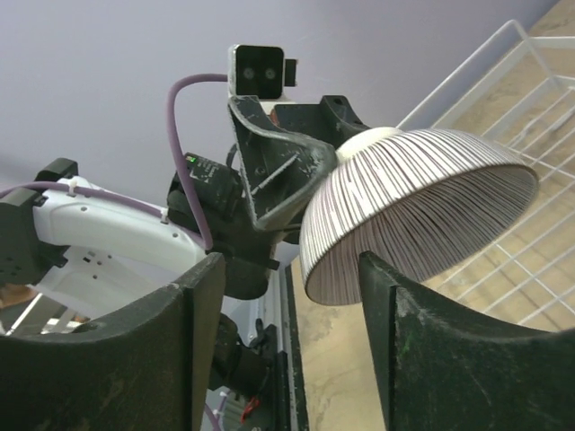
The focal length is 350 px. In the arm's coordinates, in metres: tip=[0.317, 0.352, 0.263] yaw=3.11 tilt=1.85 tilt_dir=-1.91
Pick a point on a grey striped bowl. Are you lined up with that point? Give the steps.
Grey striped bowl: at (406, 179)
Where the gripper would land, going straight down: (300, 265)
Error right in the image ≈ 0.057 m
Error up in the image ≈ -0.016 m (as if seen from straight overhead; perspective puts the point's pixel above the landing spot)
Image right, in the arm's axes = (cos(yaw), sin(yaw)) = (cos(3.11), sin(3.11)) = (-1.000, 0.032)
Image up, in the arm's axes = (-sin(yaw), cos(yaw)) = (-0.032, -1.000)
Move = error right × image right + error up × image up = 0.057 × (-1.000, 0.032) + (-0.016) × (-0.032, -1.000) = (-0.056, 0.018) m
Target = tip + move = (0.317, 0.352) + (-0.056, 0.018) = (0.261, 0.370) m
Distance to move = √((-0.056)² + 0.018²) = 0.059 m
Lined up (within 0.02 m)? 0.059 ≥ 0.02, so no
